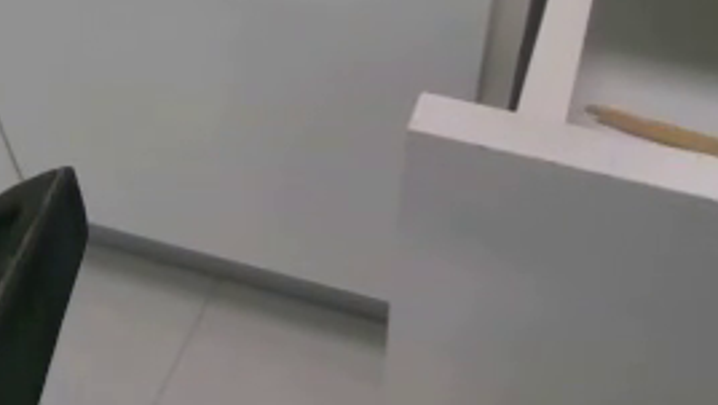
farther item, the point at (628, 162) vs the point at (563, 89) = point at (563, 89)
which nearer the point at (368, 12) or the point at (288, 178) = point at (368, 12)
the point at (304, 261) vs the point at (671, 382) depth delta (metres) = 0.406
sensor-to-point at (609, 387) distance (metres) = 0.320
